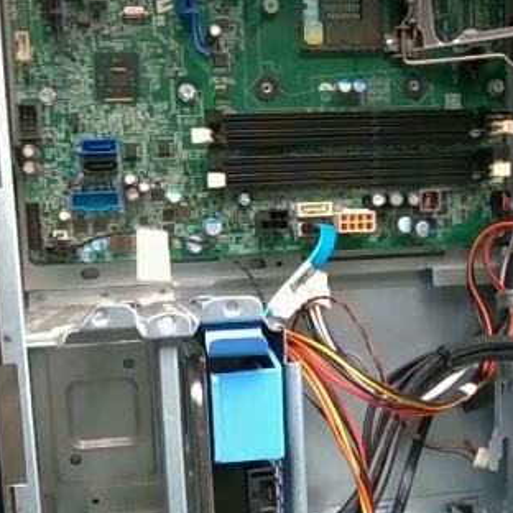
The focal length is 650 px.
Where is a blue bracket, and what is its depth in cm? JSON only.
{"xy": [245, 374], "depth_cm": 18.6}
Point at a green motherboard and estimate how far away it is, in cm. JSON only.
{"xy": [217, 94], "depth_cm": 31.5}
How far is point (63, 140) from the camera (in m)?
0.310
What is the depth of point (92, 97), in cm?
31.0
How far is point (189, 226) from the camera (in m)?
0.320
